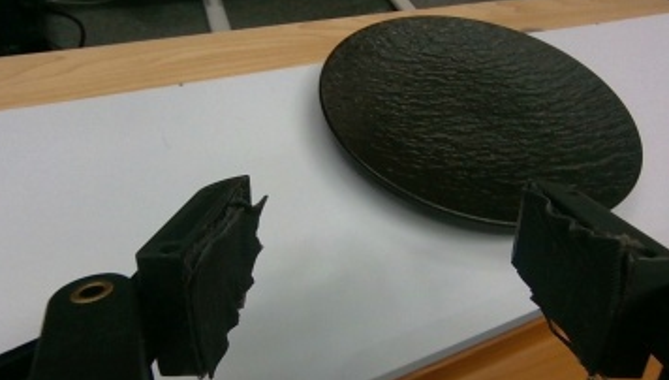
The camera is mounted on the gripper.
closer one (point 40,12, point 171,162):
point 171,162
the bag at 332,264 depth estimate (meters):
bag not visible
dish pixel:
480,108
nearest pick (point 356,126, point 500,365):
point 500,365
